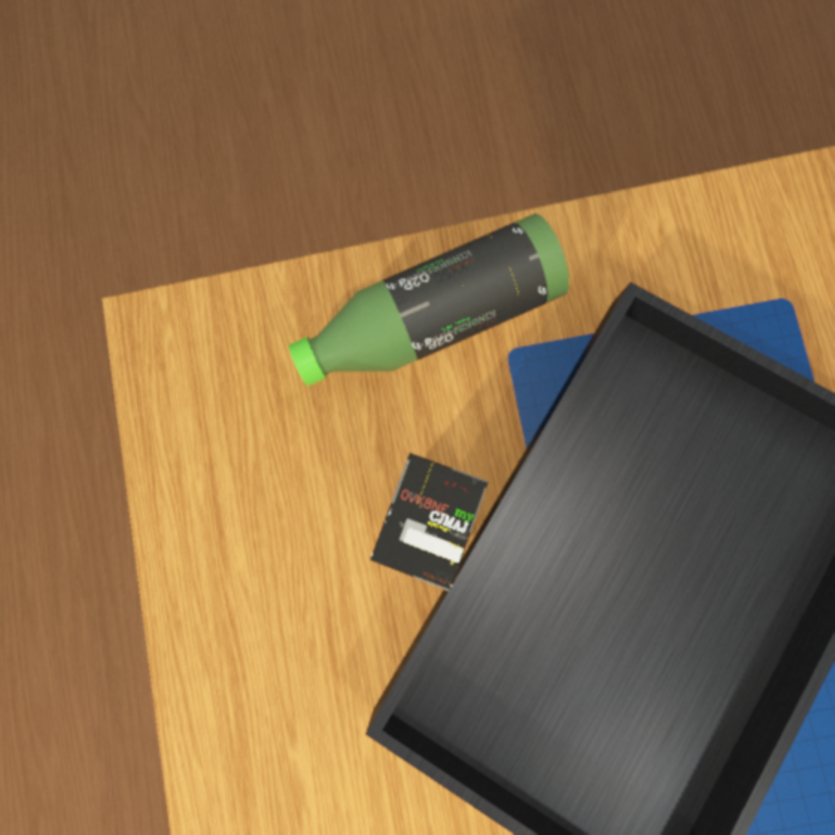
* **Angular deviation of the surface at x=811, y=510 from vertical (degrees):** 90
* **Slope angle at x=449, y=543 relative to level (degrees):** 0
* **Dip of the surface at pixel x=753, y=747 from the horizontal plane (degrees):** 90
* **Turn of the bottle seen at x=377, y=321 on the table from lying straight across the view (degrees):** 24
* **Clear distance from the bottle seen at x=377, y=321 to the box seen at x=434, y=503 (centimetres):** 6
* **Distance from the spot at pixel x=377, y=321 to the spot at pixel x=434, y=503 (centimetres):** 13
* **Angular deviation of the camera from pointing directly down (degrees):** 8
